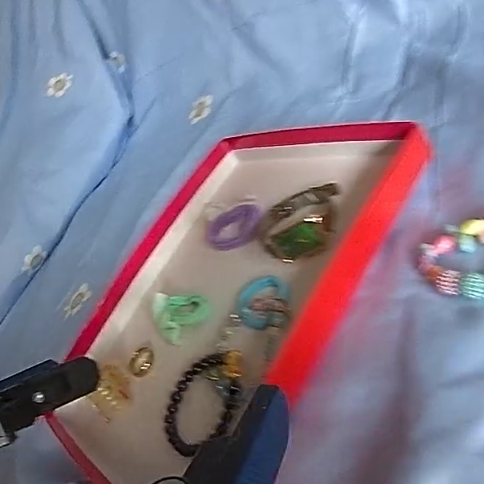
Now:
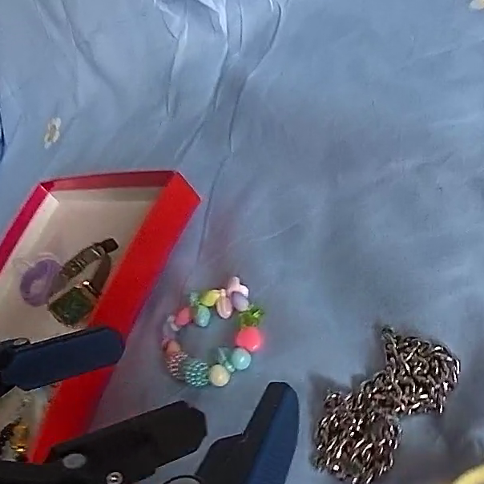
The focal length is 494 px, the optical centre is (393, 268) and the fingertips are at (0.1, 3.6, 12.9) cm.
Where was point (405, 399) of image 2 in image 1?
out of view
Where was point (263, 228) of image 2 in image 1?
out of view
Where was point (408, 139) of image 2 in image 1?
out of view
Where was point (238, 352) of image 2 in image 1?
out of view
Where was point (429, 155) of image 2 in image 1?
out of view
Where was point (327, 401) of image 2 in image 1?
out of view
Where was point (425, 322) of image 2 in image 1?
out of view
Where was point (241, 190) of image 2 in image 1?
[468, 149]
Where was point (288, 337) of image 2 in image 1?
out of view
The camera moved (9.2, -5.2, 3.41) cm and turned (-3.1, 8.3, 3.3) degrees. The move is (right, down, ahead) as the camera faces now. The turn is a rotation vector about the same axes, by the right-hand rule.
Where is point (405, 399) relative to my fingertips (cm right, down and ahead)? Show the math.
Same point in image 1: out of view, so can't triangulate
Estimated depth ≈ 16.6 cm
Right of the camera = (x − centre x) × depth / focal length = (405 − 393) × 16.6 / 494 = 0.4 cm
Down from the camera = (y − centre y) × depth / focal length = (399 − 268) × 16.6 / 494 = 4.4 cm
Offset = (right, down, depth) − fingertips = (0.4, 4.4, 16.6) − (0.1, 3.6, 12.9) = (0.3, 0.8, 3.7) cm
If I closed now, would that point be between the fingertips? no
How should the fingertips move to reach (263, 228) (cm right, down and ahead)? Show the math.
Same point in image 1: out of view, so can't triangulate
Estimated depth ≈ 25.7 cm
Right of the camera = (x − centre x) × depth / focal length = (263 − 393) × 25.7 / 494 = -6.8 cm
Down from the camera = (y − centre y) × depth / focal length = (228 − 268) × 25.7 / 494 = -2.1 cm
Offset = (right, down, depth) − fingertips = (-6.8, -2.1, 25.7) − (0.1, 3.6, 12.9) = (-6.9, -5.7, 12.8) cm
If I closed now, would that point be between the fingertips? no
